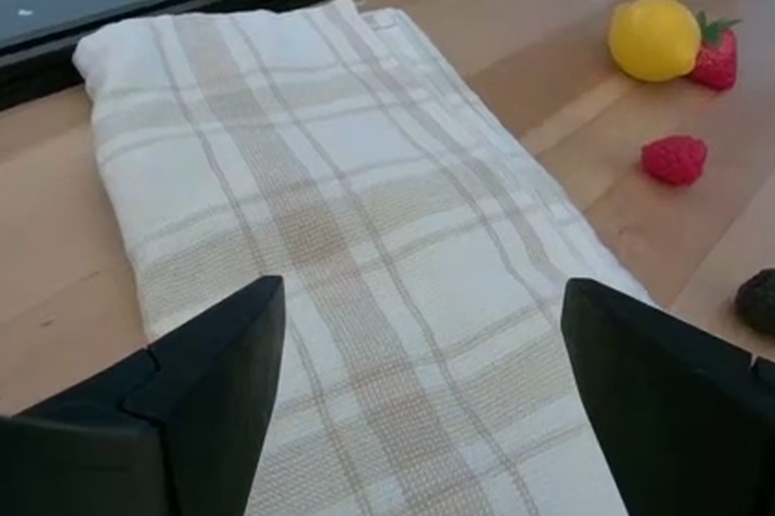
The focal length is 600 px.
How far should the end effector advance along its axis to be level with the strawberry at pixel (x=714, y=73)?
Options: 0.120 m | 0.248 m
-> 0.248 m
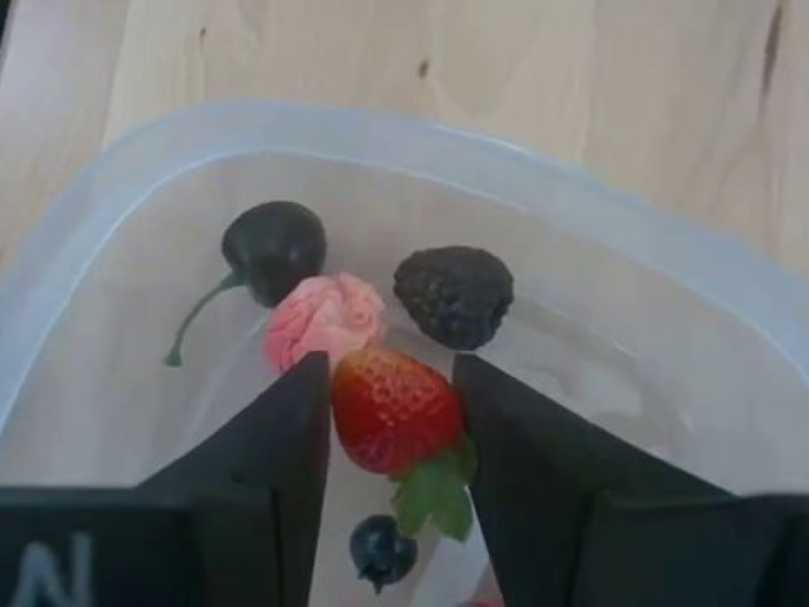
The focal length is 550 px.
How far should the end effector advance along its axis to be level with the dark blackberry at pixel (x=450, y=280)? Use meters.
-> 0.017 m.
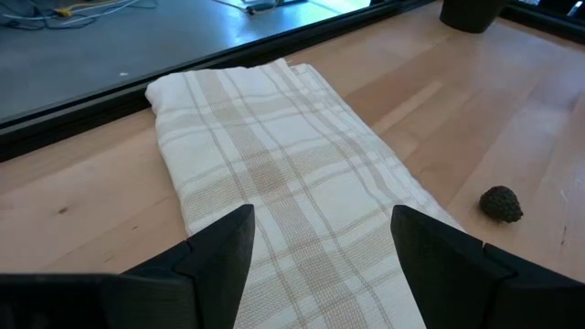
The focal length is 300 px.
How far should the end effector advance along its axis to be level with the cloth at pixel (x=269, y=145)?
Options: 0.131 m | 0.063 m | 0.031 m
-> 0.131 m
